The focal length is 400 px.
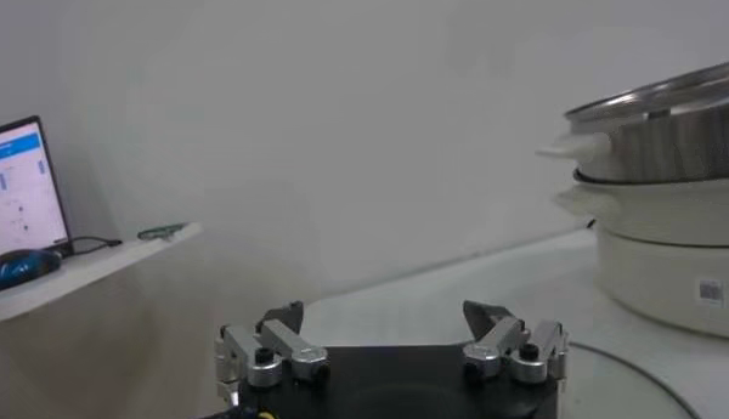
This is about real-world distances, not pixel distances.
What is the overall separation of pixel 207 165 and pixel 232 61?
0.200 m

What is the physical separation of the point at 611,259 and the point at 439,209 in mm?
337

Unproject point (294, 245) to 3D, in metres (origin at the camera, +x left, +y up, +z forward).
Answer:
(0.136, -0.071, 0.775)

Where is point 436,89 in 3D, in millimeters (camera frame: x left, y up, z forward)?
(-126, 210, 701)

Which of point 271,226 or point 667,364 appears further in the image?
point 271,226

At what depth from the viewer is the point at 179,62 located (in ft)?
2.422

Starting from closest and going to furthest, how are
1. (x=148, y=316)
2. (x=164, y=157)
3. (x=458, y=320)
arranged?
(x=458, y=320) < (x=164, y=157) < (x=148, y=316)

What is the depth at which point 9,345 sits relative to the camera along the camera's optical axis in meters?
0.879

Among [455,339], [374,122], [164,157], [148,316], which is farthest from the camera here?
[148,316]

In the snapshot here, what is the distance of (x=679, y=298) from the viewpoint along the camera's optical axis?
0.357m

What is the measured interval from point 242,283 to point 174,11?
20.60 inches

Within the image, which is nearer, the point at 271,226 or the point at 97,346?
the point at 271,226

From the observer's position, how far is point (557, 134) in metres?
0.697

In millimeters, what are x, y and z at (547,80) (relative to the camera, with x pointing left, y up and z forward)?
(-313, 220, 682)

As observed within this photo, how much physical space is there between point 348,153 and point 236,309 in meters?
0.390

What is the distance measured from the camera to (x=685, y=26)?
64.9cm

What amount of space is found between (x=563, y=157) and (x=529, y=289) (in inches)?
8.93

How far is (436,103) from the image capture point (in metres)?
0.705

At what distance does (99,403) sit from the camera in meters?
0.873

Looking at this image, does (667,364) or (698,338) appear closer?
(667,364)

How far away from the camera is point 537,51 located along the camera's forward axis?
26.59 inches

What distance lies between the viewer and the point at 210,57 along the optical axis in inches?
28.77
